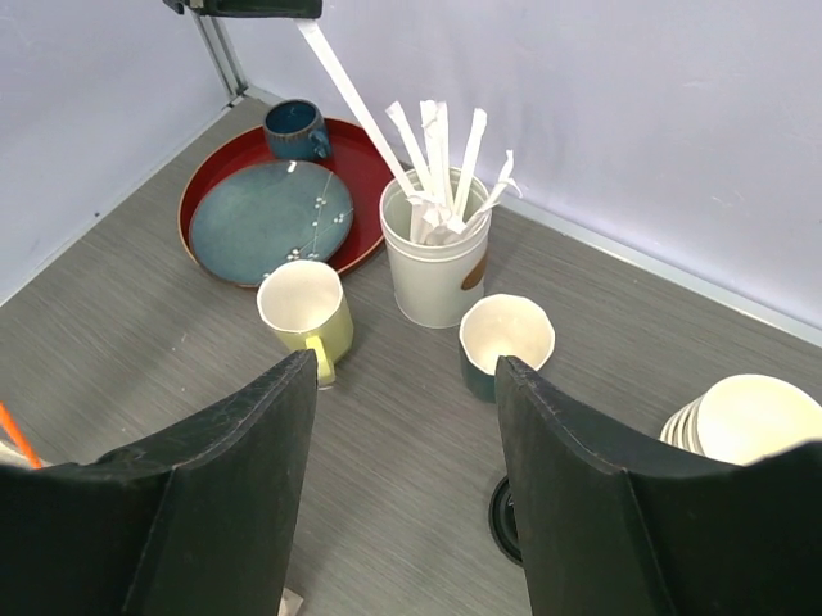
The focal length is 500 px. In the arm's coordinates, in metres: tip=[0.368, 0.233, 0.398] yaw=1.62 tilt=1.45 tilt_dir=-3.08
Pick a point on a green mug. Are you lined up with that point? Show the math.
Green mug: pixel (501, 326)
Going straight down, the gripper lands at: (434, 546)
Offset right in the picture ≈ 0.068 m
Offset up in the picture ≈ 0.179 m
Picture right, in the arm's axes = (cos(yaw), sin(yaw)) = (cos(1.62), sin(1.62)) = (-0.049, 0.999)
Picture up, in the arm's axes = (-sin(yaw), cos(yaw)) = (-0.999, -0.049)
Move = offset right × picture right + offset up × picture up = 0.068 × (-0.049, 0.999) + 0.179 × (-0.999, -0.049) = (-0.182, 0.059) m
Goal = tip + move = (0.368, 0.233) + (-0.182, 0.059) = (0.186, 0.292) m
Distance to move = √((-0.182)² + 0.059²) = 0.191 m
Lined up (within 0.02 m)? 0.191 ≥ 0.02, so no
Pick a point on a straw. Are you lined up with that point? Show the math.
Straw: pixel (310, 28)
Going straight down, the gripper lands at: (434, 546)
Offset right in the picture ≈ -0.073 m
Offset up in the picture ≈ 0.280 m
Picture right, in the arm's axes = (cos(yaw), sin(yaw)) = (cos(1.62), sin(1.62)) = (-0.049, 0.999)
Picture up, in the arm's axes = (-sin(yaw), cos(yaw)) = (-0.999, -0.049)
Move = offset right × picture right + offset up × picture up = -0.073 × (-0.049, 0.999) + 0.280 × (-0.999, -0.049) = (-0.276, -0.087) m
Goal = tip + move = (0.368, 0.233) + (-0.276, -0.087) = (0.092, 0.146) m
Distance to move = √((-0.276)² + (-0.087)²) = 0.289 m
Lined up (within 0.02 m)? 0.289 ≥ 0.02, so no
